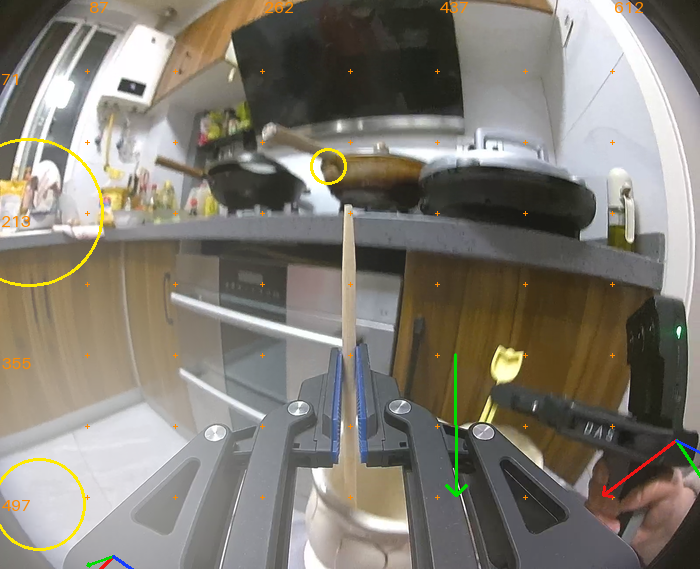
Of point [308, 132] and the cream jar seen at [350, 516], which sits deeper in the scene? point [308, 132]
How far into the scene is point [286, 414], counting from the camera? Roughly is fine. 8 cm
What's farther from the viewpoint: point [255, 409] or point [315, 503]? point [255, 409]
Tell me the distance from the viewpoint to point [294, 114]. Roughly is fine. 92 cm
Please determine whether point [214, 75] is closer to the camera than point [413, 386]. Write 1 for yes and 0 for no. 0
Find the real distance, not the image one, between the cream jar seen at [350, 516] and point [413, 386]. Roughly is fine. 34 cm
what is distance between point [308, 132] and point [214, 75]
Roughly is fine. 57 cm
